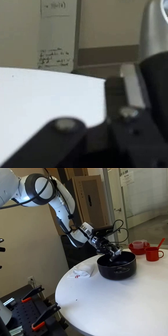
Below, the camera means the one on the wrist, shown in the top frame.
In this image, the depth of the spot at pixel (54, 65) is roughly 6.4 feet.
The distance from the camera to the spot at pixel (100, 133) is 0.4 feet.
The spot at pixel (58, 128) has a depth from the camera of 0.4 feet.
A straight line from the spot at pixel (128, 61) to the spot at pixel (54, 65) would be 1.3 feet long.
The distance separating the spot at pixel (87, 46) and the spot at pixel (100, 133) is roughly 6.2 feet.
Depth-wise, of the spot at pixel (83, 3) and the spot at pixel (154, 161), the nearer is the spot at pixel (154, 161).
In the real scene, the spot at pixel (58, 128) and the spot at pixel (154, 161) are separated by 0.1 feet, point to point.
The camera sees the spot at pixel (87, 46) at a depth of 6.6 feet.
